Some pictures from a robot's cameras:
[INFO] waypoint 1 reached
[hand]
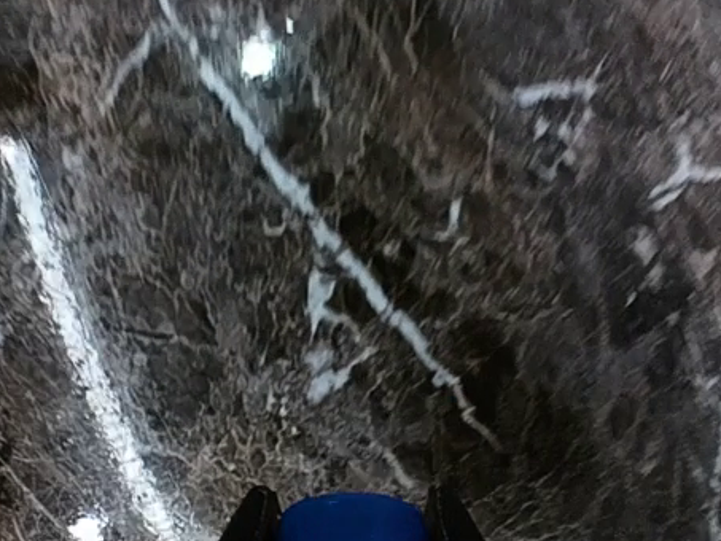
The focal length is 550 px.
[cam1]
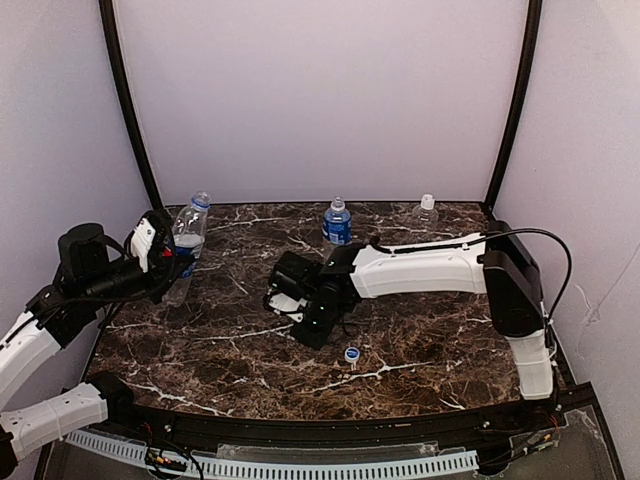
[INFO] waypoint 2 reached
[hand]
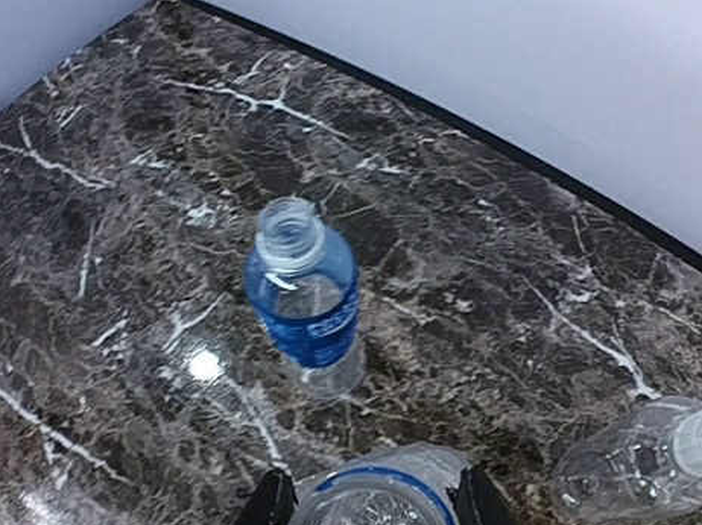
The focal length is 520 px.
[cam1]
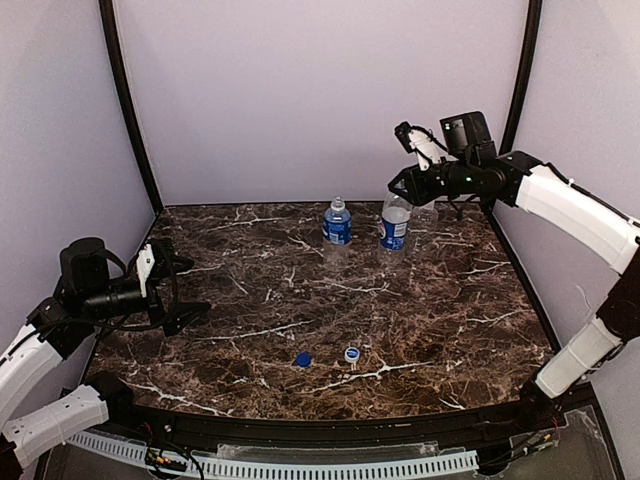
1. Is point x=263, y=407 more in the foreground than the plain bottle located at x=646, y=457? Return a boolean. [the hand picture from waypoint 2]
False
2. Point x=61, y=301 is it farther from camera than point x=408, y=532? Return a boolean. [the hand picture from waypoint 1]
True
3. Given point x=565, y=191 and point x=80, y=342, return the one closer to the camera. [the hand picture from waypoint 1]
Point x=80, y=342.
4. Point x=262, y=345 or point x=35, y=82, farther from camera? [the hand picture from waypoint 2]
Point x=35, y=82.
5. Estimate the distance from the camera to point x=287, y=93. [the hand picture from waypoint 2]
22.5 inches.
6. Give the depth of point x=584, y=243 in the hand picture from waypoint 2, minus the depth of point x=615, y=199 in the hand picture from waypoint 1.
10.1 inches.
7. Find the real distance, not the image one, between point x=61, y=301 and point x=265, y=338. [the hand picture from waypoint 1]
2.9 inches.
